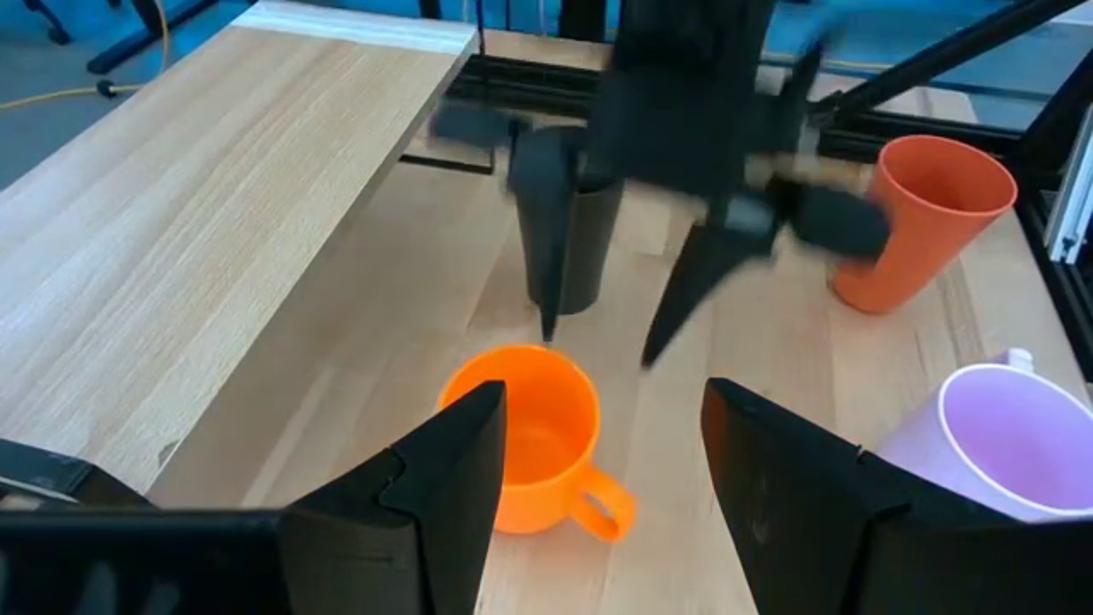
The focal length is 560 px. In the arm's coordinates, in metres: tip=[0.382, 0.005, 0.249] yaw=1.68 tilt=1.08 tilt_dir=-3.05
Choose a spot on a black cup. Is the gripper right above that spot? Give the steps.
Black cup: at (593, 204)
Spot straight below the gripper: (569, 580)
Gap right in the picture ≈ 0.020 m
Gap up in the picture ≈ 0.229 m
Picture right, in the arm's axes = (cos(yaw), sin(yaw)) = (cos(1.68), sin(1.68)) = (-0.109, 0.994)
Picture up, in the arm's axes = (-sin(yaw), cos(yaw)) = (-0.994, -0.109)
Move = gap right · picture right + gap up · picture up = 0.020 · (-0.109, 0.994) + 0.229 · (-0.994, -0.109) = (-0.230, -0.005) m
New position = tip + move = (0.382, 0.005) + (-0.230, -0.005) = (0.152, 0.000) m
Length of the move = √((-0.230)² + (-0.005)²) = 0.230 m
Lined up (within 0.02 m)? 0.230 ≥ 0.02, so no
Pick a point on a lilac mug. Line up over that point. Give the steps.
Lilac mug: at (996, 441)
Spot straight below the gripper: (569, 580)
Gap right in the picture ≈ 0.272 m
Gap up in the picture ≈ 0.109 m
Picture right, in the arm's axes = (cos(yaw), sin(yaw)) = (cos(1.68), sin(1.68)) = (-0.109, 0.994)
Picture up, in the arm's axes = (-sin(yaw), cos(yaw)) = (-0.994, -0.109)
Move = gap right · picture right + gap up · picture up = 0.272 · (-0.109, 0.994) + 0.109 · (-0.994, -0.109) = (-0.138, 0.258) m
New position = tip + move = (0.382, 0.005) + (-0.138, 0.258) = (0.244, 0.263) m
Length of the move = √((-0.138)² + 0.258²) = 0.293 m
Lined up before moving (within 0.02 m)? 0.293 ≥ 0.02, so no
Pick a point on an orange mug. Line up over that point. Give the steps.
Orange mug: at (540, 429)
Spot straight below the gripper: (569, 580)
Gap right in the picture ≈ -0.010 m
Gap up in the picture ≈ 0.132 m
Picture right, in the arm's axes = (cos(yaw), sin(yaw)) = (cos(1.68), sin(1.68)) = (-0.109, 0.994)
Picture up, in the arm's axes = (-sin(yaw), cos(yaw)) = (-0.994, -0.109)
Move = gap right · picture right + gap up · picture up = -0.010 · (-0.109, 0.994) + 0.132 · (-0.994, -0.109) = (-0.130, -0.024) m
New position = tip + move = (0.382, 0.005) + (-0.130, -0.024) = (0.252, -0.019) m
Length of the move = √((-0.130)² + (-0.024)²) = 0.132 m
Lined up before moving (within 0.02 m)? 0.132 ≥ 0.02, so no
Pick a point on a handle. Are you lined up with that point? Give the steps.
Handle: at (598, 486)
Spot straight below the gripper: (569, 580)
Gap right in the picture ≈ 0.022 m
Gap up in the picture ≈ 0.073 m
Picture right, in the arm's axes = (cos(yaw), sin(yaw)) = (cos(1.68), sin(1.68)) = (-0.109, 0.994)
Picture up, in the arm's axes = (-sin(yaw), cos(yaw)) = (-0.994, -0.109)
Move = gap right · picture right + gap up · picture up = 0.022 · (-0.109, 0.994) + 0.073 · (-0.994, -0.109) = (-0.075, 0.014) m
New position = tip + move = (0.382, 0.005) + (-0.075, 0.014) = (0.307, 0.019) m
Length of the move = √((-0.075)² + 0.014²) = 0.076 m
Lined up (within 0.02 m)? 0.076 ≥ 0.02, so no
